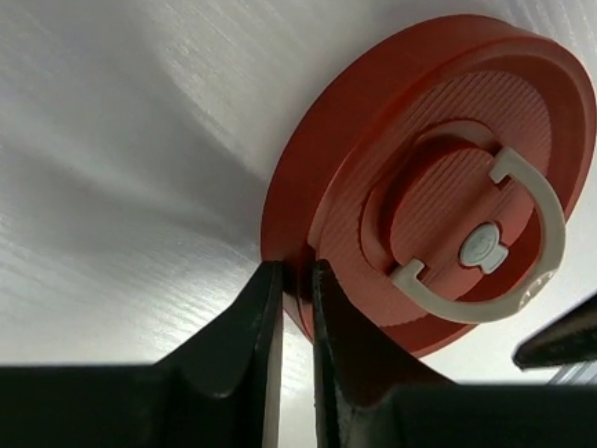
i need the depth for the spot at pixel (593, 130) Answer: about 17.4 cm
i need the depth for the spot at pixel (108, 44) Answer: about 10.2 cm
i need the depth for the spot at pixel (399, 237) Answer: about 15.7 cm
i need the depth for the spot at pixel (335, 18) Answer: about 12.3 cm
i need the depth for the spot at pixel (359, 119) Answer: about 12.6 cm
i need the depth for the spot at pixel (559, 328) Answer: about 13.3 cm
